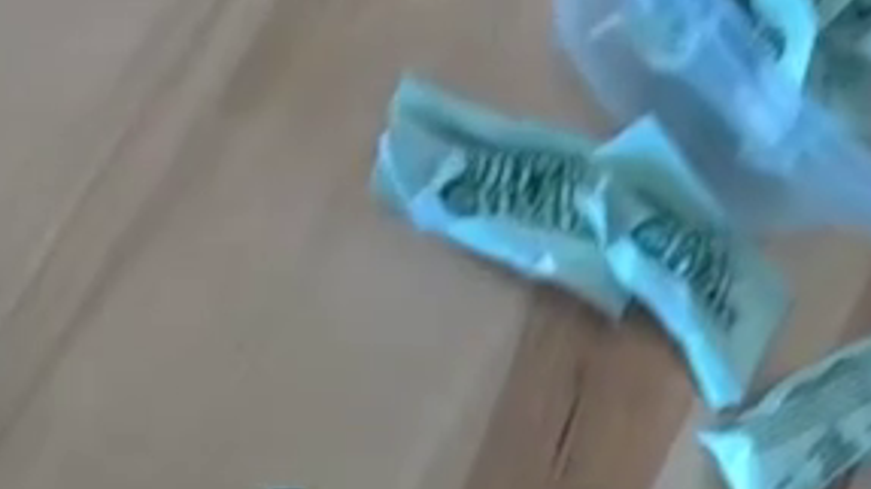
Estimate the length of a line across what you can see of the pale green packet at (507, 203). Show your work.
Physical span ≈ 2.8 cm
Edge pixels: (485, 255), (543, 125)
Apparent span = √((543 − 485)² + (255 − 125)²) = 142 px
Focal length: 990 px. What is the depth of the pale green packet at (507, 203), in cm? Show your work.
Distance from the camera = focal length × physical span ÷ apparent span = 990 × 2.8 ÷ 142 = 19.5 cm
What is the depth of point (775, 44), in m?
0.200
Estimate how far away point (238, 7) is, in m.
0.181
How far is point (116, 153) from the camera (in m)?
0.171
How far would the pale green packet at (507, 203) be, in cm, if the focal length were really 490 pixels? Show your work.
Distance from the camera = focal length × physical span ÷ apparent span = 490 × 2.8 ÷ 142 = 9.7 cm
